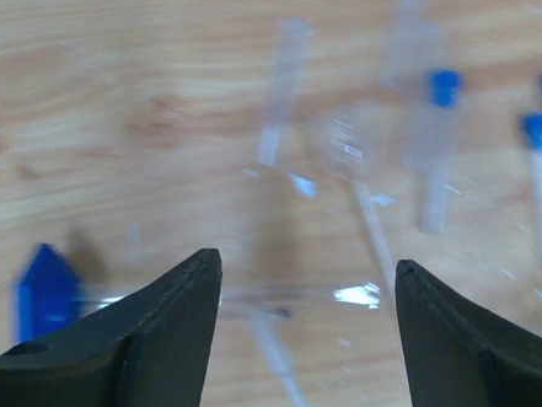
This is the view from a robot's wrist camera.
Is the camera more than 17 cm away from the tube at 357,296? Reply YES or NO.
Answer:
YES
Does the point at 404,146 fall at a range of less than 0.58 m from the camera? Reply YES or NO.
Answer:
YES
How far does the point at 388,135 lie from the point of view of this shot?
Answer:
24.9 cm
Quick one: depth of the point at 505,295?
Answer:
24.9 cm
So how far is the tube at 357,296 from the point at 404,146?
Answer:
8.3 cm
